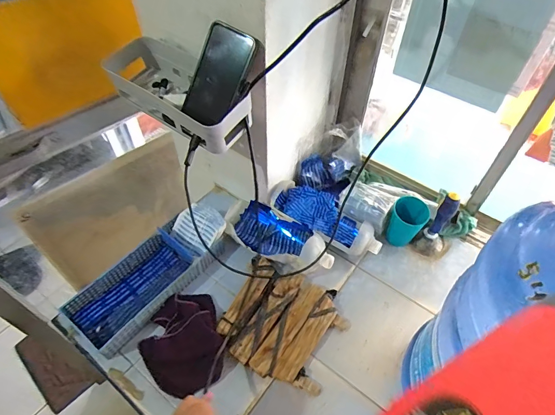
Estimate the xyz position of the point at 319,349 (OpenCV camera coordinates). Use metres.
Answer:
(0.074, 0.248, 0.633)

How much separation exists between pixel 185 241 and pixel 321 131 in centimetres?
39.6

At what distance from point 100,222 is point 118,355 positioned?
481 millimetres

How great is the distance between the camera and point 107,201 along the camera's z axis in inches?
39.06

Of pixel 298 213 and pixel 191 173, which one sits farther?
pixel 191 173

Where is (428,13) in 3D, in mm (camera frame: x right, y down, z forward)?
(266, -341, 625)

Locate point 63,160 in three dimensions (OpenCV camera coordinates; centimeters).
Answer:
(-48.1, -10.7, 82.4)

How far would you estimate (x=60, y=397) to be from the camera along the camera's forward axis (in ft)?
4.922

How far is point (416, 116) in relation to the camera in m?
0.736

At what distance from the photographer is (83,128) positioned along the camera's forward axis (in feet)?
2.623

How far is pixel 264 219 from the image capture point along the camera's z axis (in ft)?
2.587

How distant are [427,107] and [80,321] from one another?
77.4 centimetres

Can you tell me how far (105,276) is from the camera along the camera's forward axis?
698 mm

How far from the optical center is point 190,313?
653 mm

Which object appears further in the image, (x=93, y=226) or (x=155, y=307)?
(x=93, y=226)

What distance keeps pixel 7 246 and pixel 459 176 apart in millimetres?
2310

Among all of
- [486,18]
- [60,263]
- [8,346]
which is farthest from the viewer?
[8,346]

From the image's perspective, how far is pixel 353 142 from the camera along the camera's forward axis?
83.9cm

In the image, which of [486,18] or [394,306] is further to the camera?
[394,306]

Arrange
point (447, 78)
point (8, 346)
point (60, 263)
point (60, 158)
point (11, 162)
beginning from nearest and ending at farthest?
point (447, 78)
point (11, 162)
point (60, 158)
point (60, 263)
point (8, 346)

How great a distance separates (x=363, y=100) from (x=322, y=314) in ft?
1.536

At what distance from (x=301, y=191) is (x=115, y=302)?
44.5cm

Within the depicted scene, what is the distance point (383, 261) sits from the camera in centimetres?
75.9
